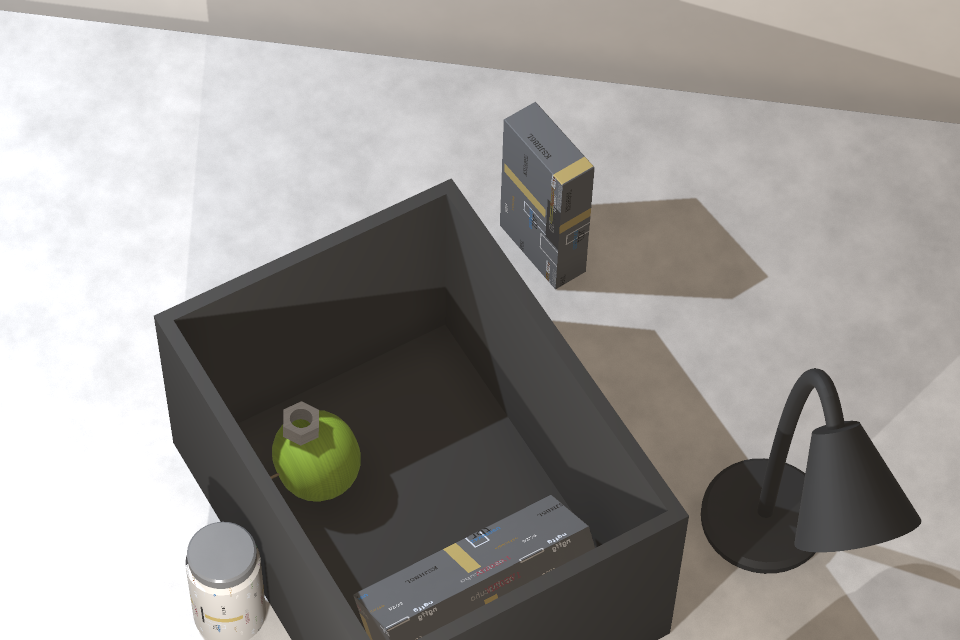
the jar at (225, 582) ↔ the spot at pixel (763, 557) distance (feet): 1.6
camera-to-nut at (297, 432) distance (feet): 8.2
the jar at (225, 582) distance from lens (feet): 7.8
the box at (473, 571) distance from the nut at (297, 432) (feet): 0.7
